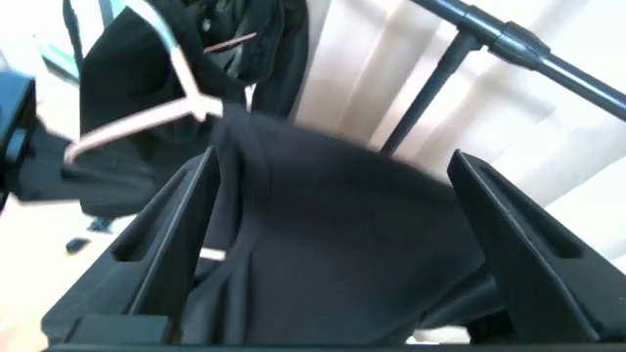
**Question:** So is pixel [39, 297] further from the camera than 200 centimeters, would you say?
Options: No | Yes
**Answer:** No

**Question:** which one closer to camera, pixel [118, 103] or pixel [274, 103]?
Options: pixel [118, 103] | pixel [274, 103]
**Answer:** pixel [118, 103]

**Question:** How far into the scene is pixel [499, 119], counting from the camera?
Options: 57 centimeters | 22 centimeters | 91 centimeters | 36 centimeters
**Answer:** 57 centimeters

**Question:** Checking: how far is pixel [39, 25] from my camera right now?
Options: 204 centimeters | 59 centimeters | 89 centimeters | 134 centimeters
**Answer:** 134 centimeters

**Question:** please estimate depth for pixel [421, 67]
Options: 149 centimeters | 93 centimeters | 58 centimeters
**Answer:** 58 centimeters

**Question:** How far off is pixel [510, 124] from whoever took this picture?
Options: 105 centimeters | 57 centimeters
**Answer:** 57 centimeters

